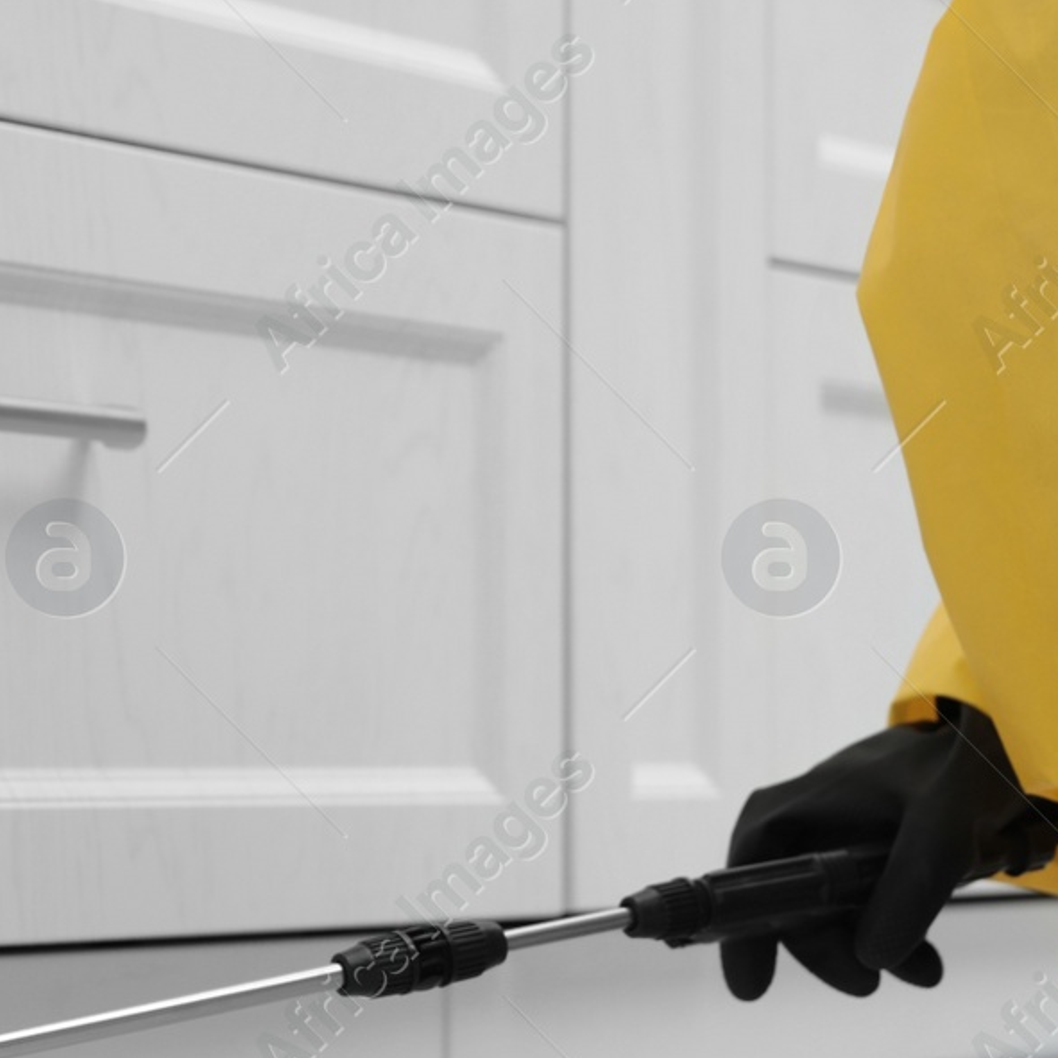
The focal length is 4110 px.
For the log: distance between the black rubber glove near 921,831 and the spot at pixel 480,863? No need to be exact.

0.4 meters.

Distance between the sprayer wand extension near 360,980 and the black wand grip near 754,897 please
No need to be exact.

0.2 meters.

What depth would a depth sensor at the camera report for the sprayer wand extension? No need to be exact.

1.9 meters.

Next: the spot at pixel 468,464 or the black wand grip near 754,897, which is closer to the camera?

The black wand grip near 754,897.

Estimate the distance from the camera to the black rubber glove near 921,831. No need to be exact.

1.9 meters.

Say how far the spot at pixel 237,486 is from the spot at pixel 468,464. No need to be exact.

0.2 meters.

